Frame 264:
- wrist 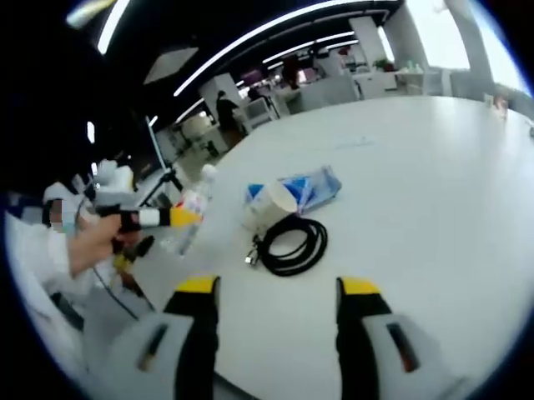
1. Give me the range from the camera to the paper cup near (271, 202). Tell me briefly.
257 mm, roughly.
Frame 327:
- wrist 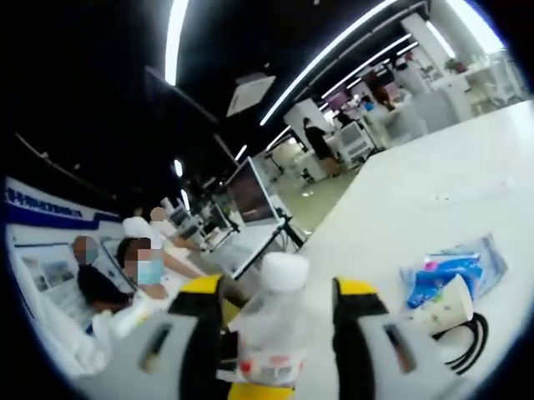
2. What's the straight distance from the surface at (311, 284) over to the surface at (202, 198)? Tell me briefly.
Approximately 4803 mm.
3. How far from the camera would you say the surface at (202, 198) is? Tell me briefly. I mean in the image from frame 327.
Roughly 4707 mm.
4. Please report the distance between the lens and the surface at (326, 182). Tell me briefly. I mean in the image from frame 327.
I'd say 4000 mm.
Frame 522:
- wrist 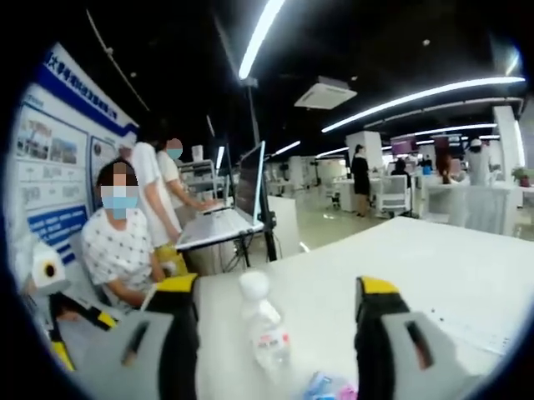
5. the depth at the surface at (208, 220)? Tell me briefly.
Depth: 678 mm.
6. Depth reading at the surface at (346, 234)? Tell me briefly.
Around 2678 mm.
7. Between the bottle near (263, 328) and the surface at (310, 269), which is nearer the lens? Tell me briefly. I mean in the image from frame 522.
The bottle near (263, 328), by the look of it.
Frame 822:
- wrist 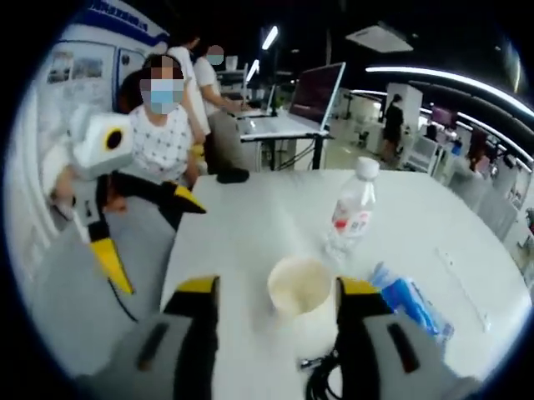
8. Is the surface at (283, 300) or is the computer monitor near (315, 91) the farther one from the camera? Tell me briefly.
It's the computer monitor near (315, 91).
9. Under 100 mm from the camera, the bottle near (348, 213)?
nope
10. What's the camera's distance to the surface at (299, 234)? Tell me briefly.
I'd estimate 339 mm.
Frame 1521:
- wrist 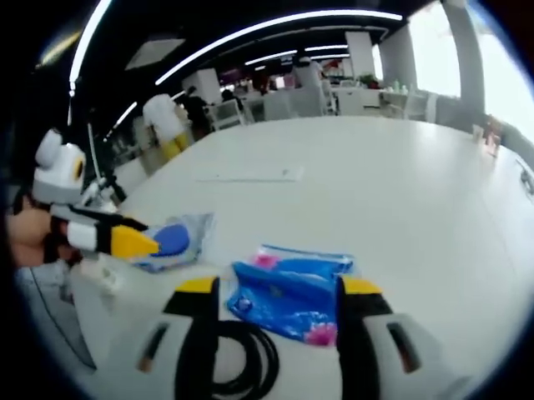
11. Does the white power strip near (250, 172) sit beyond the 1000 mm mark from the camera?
nope
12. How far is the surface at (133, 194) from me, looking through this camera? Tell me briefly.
Depth: 597 mm.
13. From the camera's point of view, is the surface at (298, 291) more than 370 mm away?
nope
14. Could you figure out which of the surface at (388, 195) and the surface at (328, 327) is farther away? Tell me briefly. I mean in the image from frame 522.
The surface at (388, 195) is farther.
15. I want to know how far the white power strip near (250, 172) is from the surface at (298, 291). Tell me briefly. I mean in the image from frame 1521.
The distance is about 337 mm.
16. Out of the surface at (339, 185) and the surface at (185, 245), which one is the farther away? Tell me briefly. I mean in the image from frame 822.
The surface at (339, 185) sits farther back.
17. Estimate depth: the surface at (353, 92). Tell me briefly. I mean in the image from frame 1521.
2135 mm.
